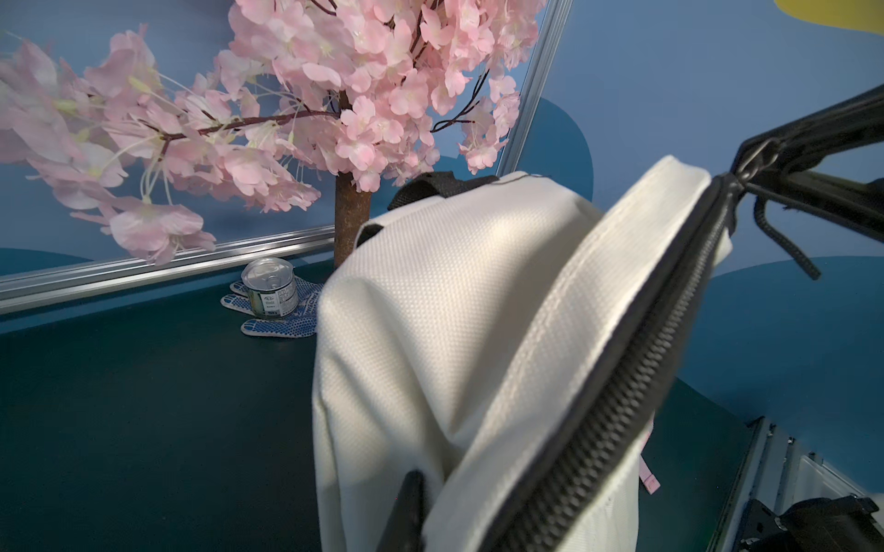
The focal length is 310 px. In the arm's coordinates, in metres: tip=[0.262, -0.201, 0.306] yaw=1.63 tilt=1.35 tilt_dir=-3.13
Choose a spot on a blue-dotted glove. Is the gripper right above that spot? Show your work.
Blue-dotted glove: at (281, 326)
Going straight down, the gripper lands at: (437, 466)
Error right in the picture ≈ -0.180 m
Error up in the picture ≈ 0.283 m
Picture right, in the arm's axes = (cos(yaw), sin(yaw)) = (cos(1.63), sin(1.63)) = (-0.059, 0.998)
Picture up, in the arm's axes = (-sin(yaw), cos(yaw)) = (-0.998, -0.059)
Move = error right * picture right + error up * picture up = -0.180 * (-0.059, 0.998) + 0.283 * (-0.998, -0.059) = (-0.272, -0.196) m
Target = tip + move = (0.262, -0.201) + (-0.272, -0.196) = (-0.010, -0.397) m
Length of the move = sqrt((-0.272)^2 + (-0.196)^2) = 0.335 m
Lined up (within 0.02 m)? 0.335 >= 0.02, so no
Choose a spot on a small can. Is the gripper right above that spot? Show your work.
Small can: at (269, 288)
Going straight down, the gripper lands at: (437, 466)
Error right in the picture ≈ -0.201 m
Error up in the picture ≈ 0.307 m
Picture right, in the arm's axes = (cos(yaw), sin(yaw)) = (cos(1.63), sin(1.63)) = (-0.059, 0.998)
Picture up, in the arm's axes = (-sin(yaw), cos(yaw)) = (-0.998, -0.059)
Move = error right * picture right + error up * picture up = -0.201 * (-0.059, 0.998) + 0.307 * (-0.998, -0.059) = (-0.295, -0.219) m
Target = tip + move = (0.262, -0.201) + (-0.295, -0.219) = (-0.033, -0.420) m
Length of the move = sqrt((-0.295)^2 + (-0.219)^2) = 0.367 m
Lined up (within 0.02 m)? 0.367 >= 0.02, so no
